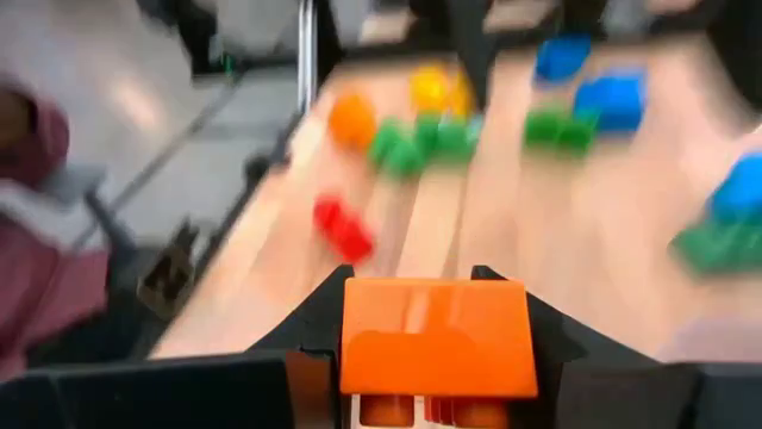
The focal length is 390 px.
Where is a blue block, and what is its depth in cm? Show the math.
Location: (564, 51)
Endpoints: (537, 58), (585, 58)
Size in the image = 585 - 537 = 48 px
Physical size ≈ 5.5 cm
Depth = focal length · physical size / size in the image = 390 · 5.5 / 48 = 44.7 cm
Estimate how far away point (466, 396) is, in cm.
5.8
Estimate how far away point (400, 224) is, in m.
0.354
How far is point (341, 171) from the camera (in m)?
0.429
